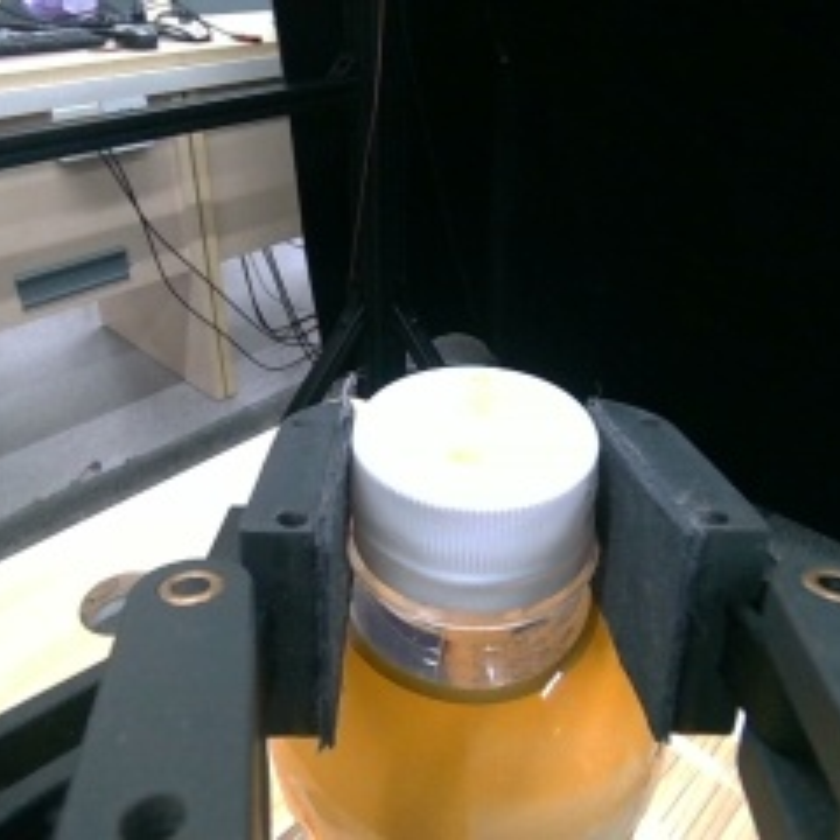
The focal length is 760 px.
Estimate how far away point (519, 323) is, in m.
1.497
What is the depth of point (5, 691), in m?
0.387
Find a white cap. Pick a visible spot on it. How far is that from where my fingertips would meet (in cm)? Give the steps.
Where the fingertips would meet: pixel (457, 470), depth ≈ 11.4 cm
White cap: pixel (470, 439), depth ≈ 9.3 cm
Ahead = object depth − fingertip depth = 9.3 − 11.4 = -2.1 cm
Right of the fingertips ≈ 0.0 cm
Down from the fingertips ≈ -0.5 cm
Straight-line distance = √(ahead² + right² + down²) = √((-2.1)² + 0.0² + (-0.5)²) = 2.2 cm
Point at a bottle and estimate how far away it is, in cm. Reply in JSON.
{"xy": [491, 733], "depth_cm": 8.9}
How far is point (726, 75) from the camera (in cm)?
103.6
